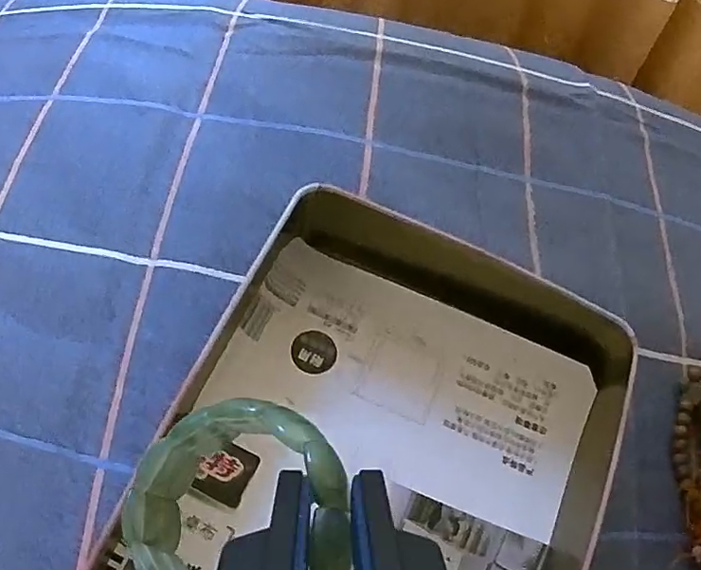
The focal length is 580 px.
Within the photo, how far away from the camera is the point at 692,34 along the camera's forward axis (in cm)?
61.6

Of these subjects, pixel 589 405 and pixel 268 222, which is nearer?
pixel 589 405

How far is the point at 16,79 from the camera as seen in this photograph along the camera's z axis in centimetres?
29.7

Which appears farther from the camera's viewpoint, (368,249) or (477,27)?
(477,27)

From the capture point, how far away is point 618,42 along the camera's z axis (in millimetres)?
655

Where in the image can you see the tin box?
(602, 491)

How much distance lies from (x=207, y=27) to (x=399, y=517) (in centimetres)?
29.4

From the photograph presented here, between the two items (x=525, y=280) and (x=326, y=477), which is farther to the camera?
(x=525, y=280)

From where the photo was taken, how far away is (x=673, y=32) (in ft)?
2.092

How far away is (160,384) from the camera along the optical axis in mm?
224

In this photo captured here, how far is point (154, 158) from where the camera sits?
0.277 m

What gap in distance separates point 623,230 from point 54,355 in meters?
0.294

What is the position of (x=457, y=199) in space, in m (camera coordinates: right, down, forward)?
(0.054, -0.044, 0.292)

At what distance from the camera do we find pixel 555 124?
0.328 meters

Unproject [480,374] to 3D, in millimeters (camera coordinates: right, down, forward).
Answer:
(56, 38, 244)

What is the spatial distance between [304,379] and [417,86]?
0.187 m

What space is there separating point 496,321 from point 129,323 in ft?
0.521

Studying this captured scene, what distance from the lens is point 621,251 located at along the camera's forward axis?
294 millimetres

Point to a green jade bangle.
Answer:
[224,499]
